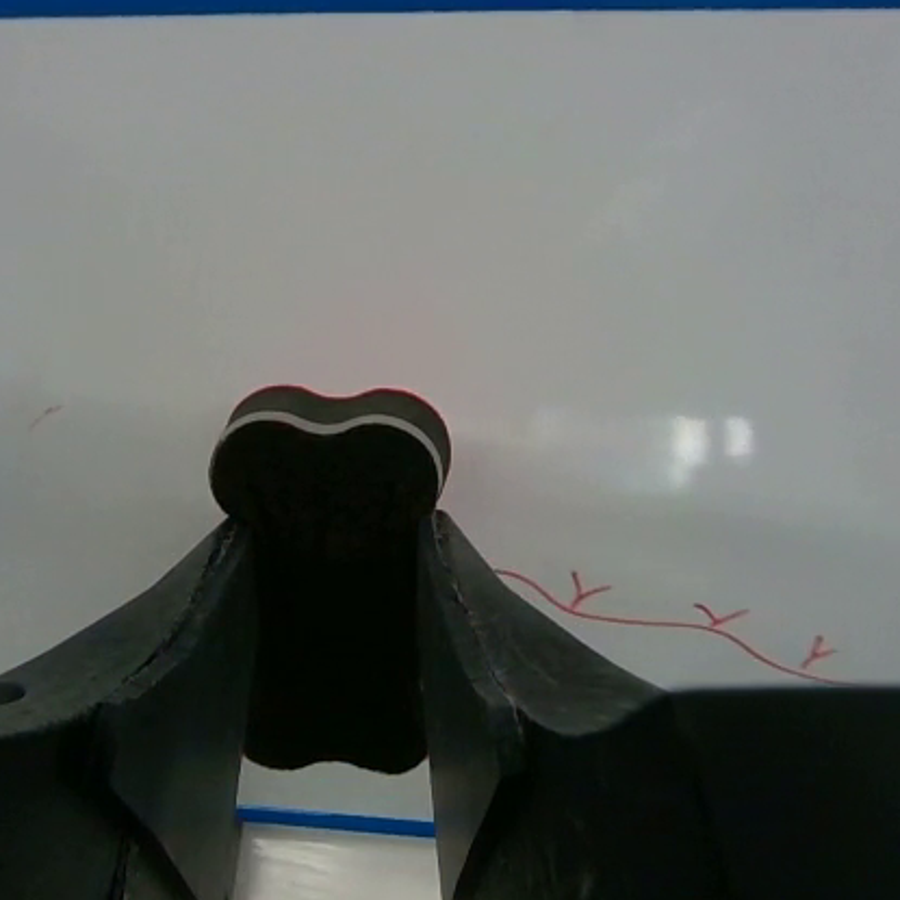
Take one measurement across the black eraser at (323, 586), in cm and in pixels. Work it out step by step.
Actual span ~ 6.5 cm
Edges: (316, 761), (332, 397)
Span in pixels = sqrt((332 - 316)**2 + (761 - 397)**2) = 364 px
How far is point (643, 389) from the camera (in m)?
0.18
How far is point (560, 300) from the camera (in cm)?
17.8
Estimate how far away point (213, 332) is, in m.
0.18
